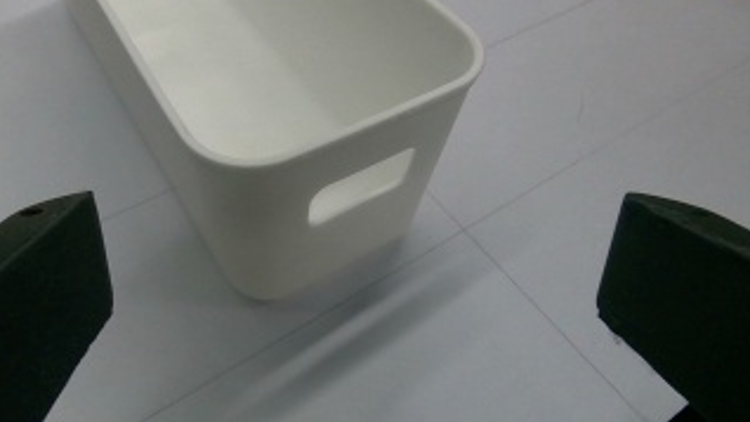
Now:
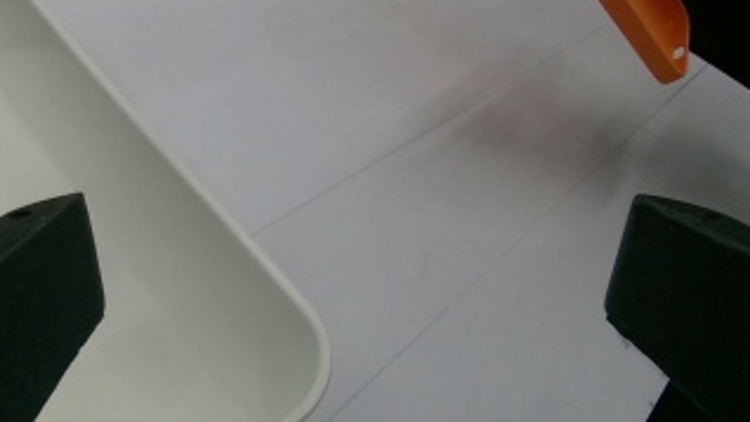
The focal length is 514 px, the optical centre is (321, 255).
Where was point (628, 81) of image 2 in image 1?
out of view
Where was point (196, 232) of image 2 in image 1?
[370, 12]
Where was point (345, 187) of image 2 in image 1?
[501, 46]
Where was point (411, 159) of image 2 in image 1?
[571, 23]
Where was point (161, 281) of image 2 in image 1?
[336, 100]
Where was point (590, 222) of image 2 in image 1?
out of view
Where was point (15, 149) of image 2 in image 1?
[222, 20]
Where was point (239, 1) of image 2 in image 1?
out of view
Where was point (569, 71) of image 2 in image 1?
out of view
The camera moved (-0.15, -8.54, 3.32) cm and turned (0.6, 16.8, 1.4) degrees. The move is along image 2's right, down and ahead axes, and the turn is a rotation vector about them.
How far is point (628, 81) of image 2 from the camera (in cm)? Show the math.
Same point in image 1: out of view, so can't triangulate
Estimated depth ~ 45.2 cm
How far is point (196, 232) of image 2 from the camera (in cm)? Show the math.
Same point in image 1: (370, 12)
Lens distortion: small
With the camera's turn undone = (370, 12) rotated by (-0.6, -16.8, -1.4) degrees = (212, 15)
Parallax in y = 15 - 232 = -217 px
Pixels from centre = 15 - 255 = -240 px
Depth = (focal length * move down - pixels from centre * move ahead) / parallax = (514 * (-8.54) - (-240) * 3.32) / (-217) = (-4389.56 - (-796.8)) / (-217) = -3592.76 / (-217) = 16.6 cm
